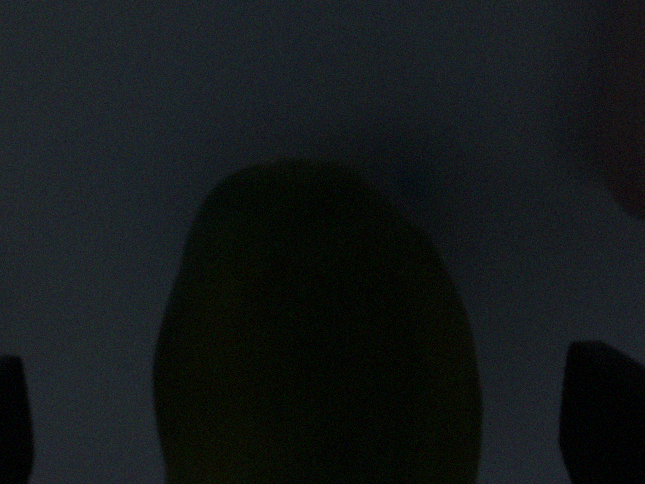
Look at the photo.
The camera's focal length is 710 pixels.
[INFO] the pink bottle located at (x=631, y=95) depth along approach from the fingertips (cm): 4.8
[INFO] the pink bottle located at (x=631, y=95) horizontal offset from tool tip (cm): right 7.1
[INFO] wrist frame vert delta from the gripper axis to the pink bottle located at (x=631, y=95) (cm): up 3.8
